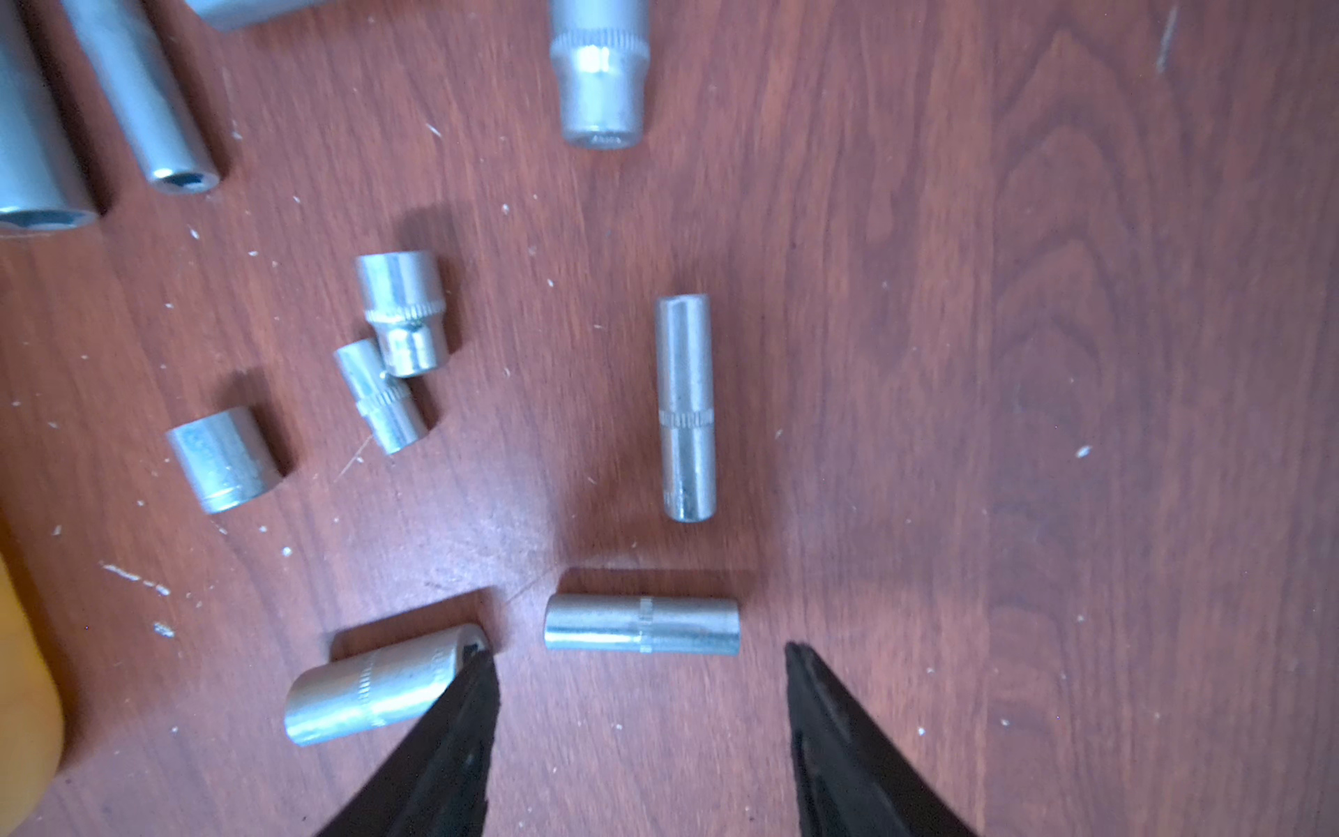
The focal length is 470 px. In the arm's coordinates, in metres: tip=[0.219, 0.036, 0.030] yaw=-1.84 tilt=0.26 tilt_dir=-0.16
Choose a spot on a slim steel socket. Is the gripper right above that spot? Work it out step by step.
Slim steel socket: at (642, 625)
Going straight down, the gripper lands at: (657, 636)
Error right in the picture: about -0.003 m
Error up in the picture: about 0.002 m
Picture right, in the arm's axes = (cos(yaw), sin(yaw)) = (cos(-1.84), sin(-1.84)) = (-0.266, -0.964)
Picture up, in the arm's axes = (-sin(yaw), cos(yaw)) = (0.964, -0.266)
Move = error right * picture right + error up * picture up = -0.003 * (-0.266, -0.964) + 0.002 * (0.964, -0.266) = (0.003, 0.002) m
Goal = tip + move = (0.219, 0.036) + (0.003, 0.002) = (0.222, 0.038) m
Length of the move = sqrt(0.003^2 + 0.002^2) = 0.004 m
Lined up (within 0.02 m)? 0.004 < 0.02, so yes
